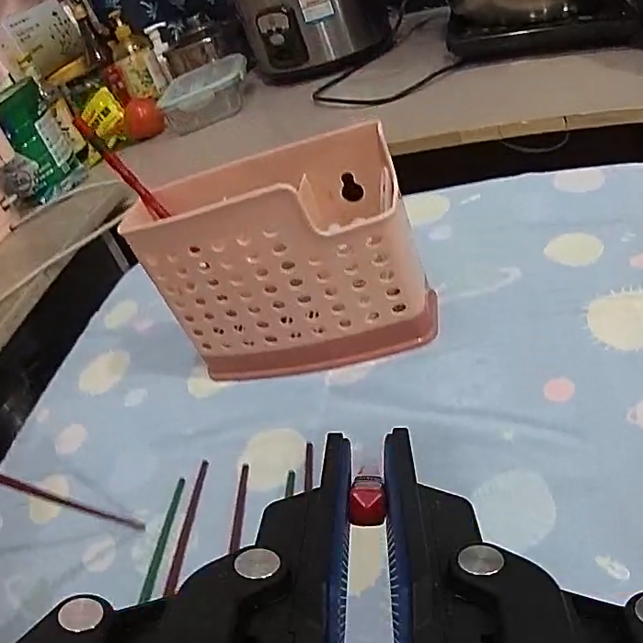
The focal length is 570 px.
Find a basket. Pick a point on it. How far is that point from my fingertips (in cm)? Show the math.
Where the fingertips would meet: pixel (374, 468), depth ≈ 12.9 cm
Basket: pixel (285, 263), depth ≈ 36.4 cm
Forward = object depth − fingertip depth = 36.4 − 12.9 = 23.5 cm
Right of the fingertips ≈ -5.5 cm
Down from the fingertips ≈ -6.7 cm
Total distance = √(forward² + right² + down²) = √(23.5² + (-5.5)² + (-6.7)²) = 25.0 cm
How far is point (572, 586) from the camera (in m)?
0.237
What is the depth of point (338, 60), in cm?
85.1
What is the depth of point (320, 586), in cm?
7.2
